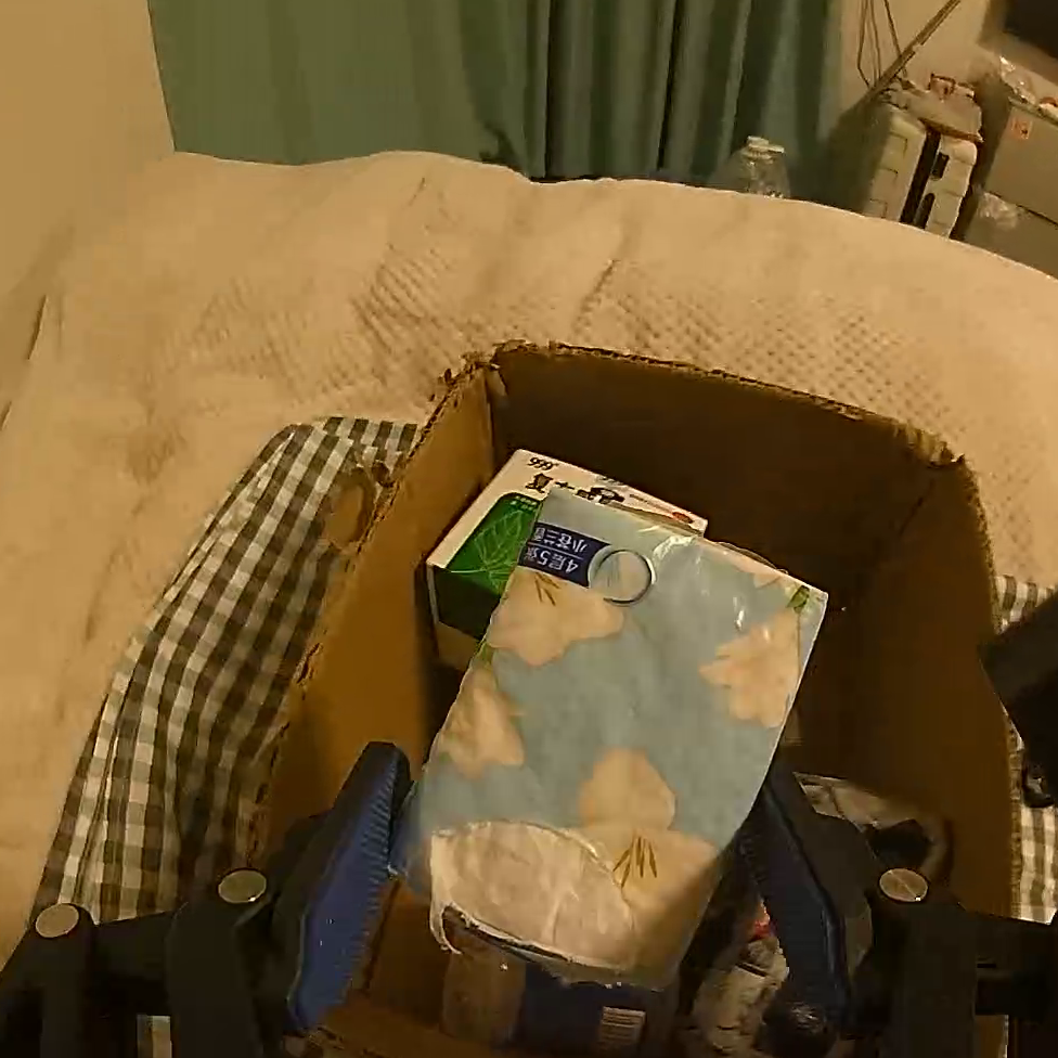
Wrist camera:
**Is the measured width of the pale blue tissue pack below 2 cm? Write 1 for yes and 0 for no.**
0

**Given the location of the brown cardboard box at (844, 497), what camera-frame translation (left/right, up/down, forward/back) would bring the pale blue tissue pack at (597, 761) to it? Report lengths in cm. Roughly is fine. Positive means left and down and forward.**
-13, -7, 19

